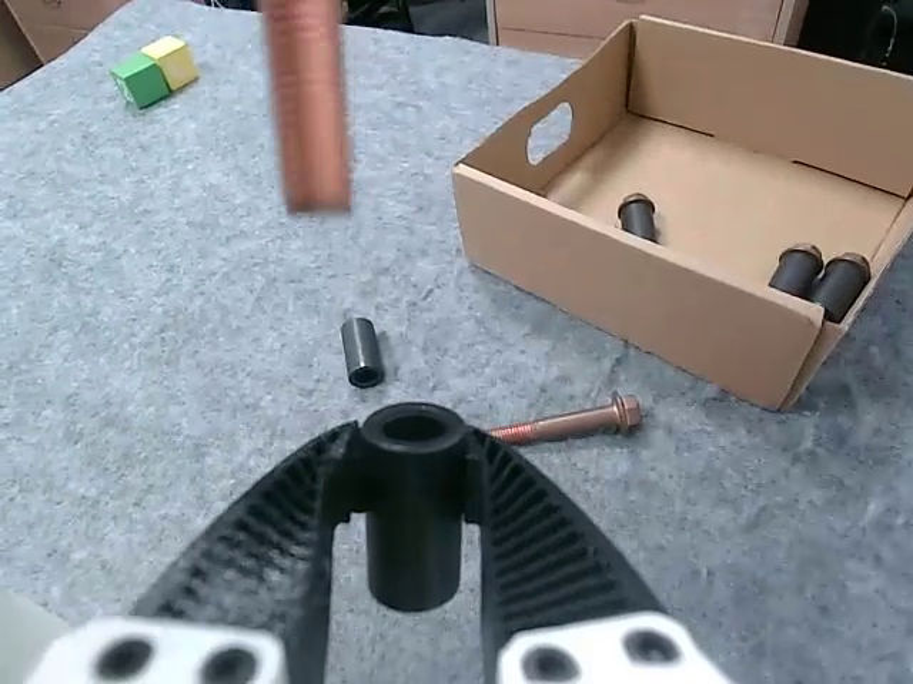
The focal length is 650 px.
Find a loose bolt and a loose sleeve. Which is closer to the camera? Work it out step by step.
Loose bolt: at (565, 421), depth: about 28.2 cm
Loose sleeve: at (363, 351), depth: about 31.2 cm
Comparison: 28.2 < 31.2
Closer: loose bolt
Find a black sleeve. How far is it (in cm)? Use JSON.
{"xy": [415, 512], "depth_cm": 12.1}
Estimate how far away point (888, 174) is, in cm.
33.8
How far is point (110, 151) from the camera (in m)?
0.487
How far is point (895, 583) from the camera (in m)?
0.229
